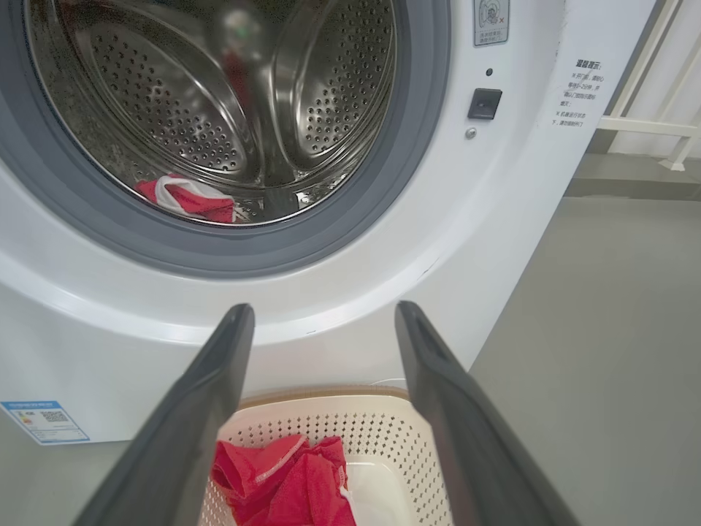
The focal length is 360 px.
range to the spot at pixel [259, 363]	398 millimeters
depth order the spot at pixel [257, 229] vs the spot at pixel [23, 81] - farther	the spot at pixel [257, 229]
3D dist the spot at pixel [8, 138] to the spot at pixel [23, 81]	45 millimeters
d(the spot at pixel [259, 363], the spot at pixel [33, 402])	265 millimeters
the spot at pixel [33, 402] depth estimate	373 millimeters
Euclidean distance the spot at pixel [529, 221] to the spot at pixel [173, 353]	375 millimeters
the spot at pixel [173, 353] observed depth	364 millimeters
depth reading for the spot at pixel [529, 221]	338 millimeters
